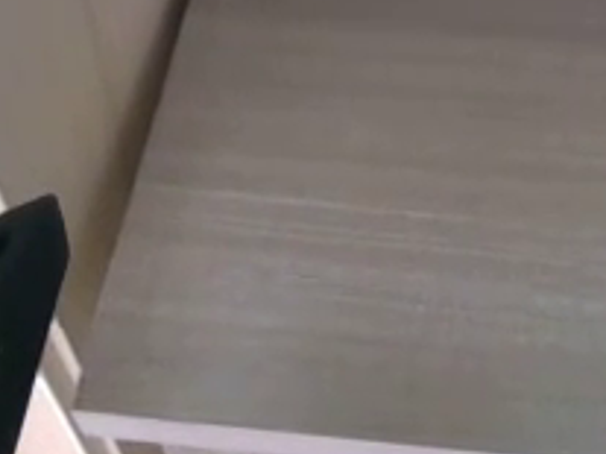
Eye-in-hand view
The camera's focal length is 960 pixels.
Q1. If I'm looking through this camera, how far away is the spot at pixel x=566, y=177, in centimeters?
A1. Maybe 49.3 centimeters.

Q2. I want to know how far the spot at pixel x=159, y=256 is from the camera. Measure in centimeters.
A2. That's 46.7 centimeters.

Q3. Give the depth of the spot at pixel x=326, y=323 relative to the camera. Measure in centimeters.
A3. It's about 44.3 centimeters away.

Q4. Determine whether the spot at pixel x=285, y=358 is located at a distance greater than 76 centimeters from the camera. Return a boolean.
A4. false

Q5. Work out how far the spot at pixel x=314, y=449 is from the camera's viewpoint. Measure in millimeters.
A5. Looks like 419 millimeters.

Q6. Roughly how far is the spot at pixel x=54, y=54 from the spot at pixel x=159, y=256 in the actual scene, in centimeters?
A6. Somewhere around 10.6 centimeters.

